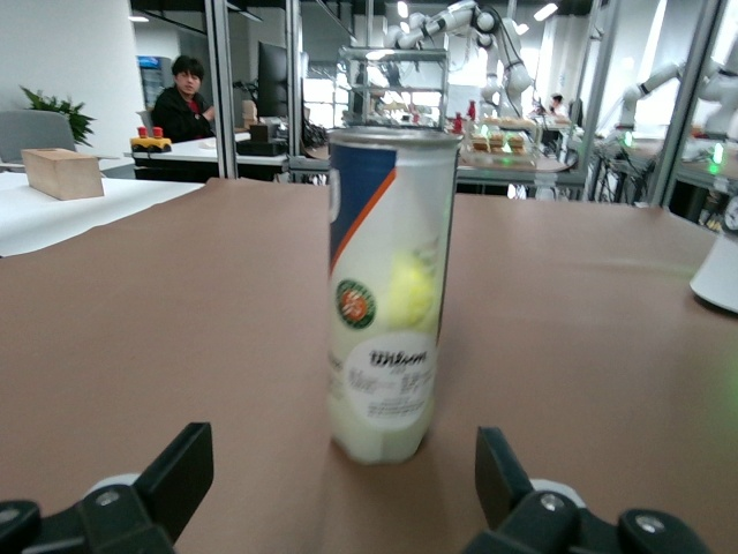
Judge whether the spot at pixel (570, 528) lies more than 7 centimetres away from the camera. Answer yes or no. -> Yes.
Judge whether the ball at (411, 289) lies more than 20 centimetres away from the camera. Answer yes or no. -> Yes.
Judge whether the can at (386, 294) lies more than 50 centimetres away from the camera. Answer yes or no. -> No.
